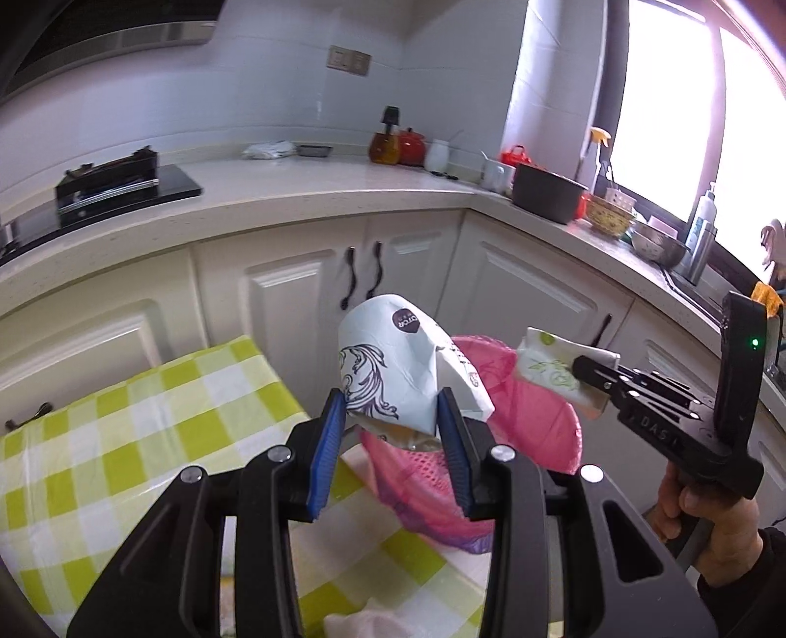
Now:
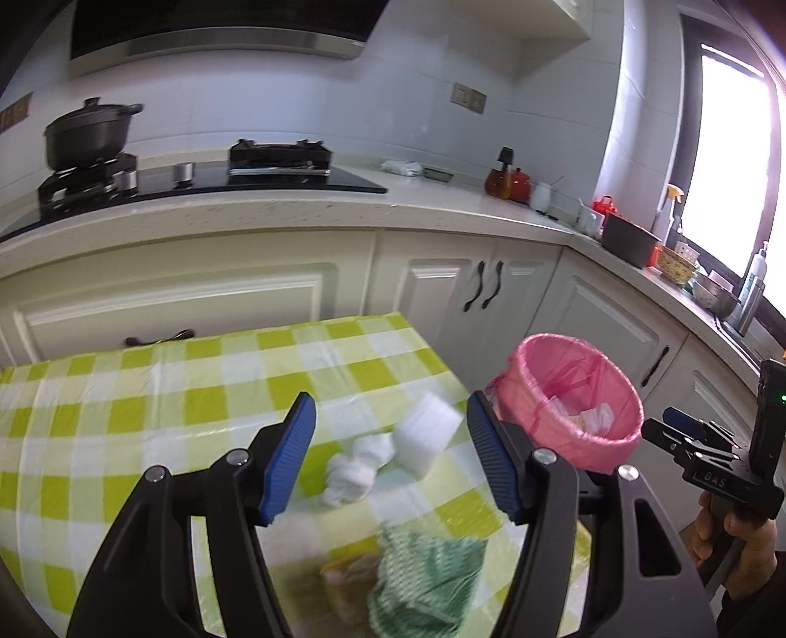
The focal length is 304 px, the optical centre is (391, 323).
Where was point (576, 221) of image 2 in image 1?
[481, 178]
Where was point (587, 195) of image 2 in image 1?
[492, 147]
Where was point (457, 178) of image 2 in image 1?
[338, 151]
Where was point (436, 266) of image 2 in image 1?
[286, 268]
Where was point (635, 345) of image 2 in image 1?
[569, 317]
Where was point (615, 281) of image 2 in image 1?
[534, 244]
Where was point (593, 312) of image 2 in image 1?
[510, 283]
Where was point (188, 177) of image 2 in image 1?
[10, 239]
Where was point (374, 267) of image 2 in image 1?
[201, 290]
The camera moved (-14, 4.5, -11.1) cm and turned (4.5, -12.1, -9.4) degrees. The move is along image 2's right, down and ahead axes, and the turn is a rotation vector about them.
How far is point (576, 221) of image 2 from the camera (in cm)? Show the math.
Match in image 1: (481, 178)
Lens distortion: too large to triangulate
Depth ≈ 84.3 cm
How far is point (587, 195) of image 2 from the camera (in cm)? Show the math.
Match in image 1: (492, 147)
Lens distortion: too large to triangulate
Depth ≈ 82.9 cm
